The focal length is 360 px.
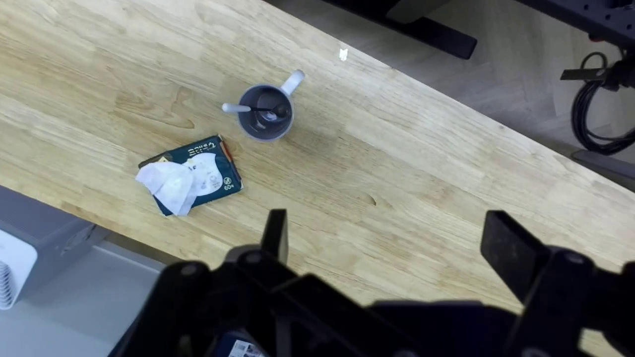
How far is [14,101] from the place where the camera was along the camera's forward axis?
2.143 feet

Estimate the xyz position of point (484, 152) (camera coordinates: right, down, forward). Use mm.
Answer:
(310, -52, 683)

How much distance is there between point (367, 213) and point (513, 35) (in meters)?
0.98

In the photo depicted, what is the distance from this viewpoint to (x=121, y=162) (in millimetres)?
686

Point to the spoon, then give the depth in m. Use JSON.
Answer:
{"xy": [244, 107], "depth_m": 0.531}

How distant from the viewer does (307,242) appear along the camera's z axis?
0.74 metres

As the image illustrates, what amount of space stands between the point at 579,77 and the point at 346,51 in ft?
1.31

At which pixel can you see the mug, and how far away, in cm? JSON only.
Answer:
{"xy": [276, 129], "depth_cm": 59.2}

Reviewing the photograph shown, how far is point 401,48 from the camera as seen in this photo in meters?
1.28

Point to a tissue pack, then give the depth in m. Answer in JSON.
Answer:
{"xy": [224, 174], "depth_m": 0.666}

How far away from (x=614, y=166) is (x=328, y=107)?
1.26m

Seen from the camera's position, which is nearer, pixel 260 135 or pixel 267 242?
pixel 267 242

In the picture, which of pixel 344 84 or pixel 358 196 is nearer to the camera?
pixel 344 84

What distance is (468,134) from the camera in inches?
26.50

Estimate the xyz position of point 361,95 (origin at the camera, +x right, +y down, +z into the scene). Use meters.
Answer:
(0.076, -0.152, 0.652)

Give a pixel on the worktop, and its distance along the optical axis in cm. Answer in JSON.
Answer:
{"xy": [397, 163], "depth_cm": 68.8}

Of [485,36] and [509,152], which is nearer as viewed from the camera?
[509,152]

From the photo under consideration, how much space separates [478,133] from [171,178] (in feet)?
1.87

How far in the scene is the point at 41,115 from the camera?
66.1 centimetres

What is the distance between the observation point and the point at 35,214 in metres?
1.03

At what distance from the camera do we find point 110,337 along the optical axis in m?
1.13
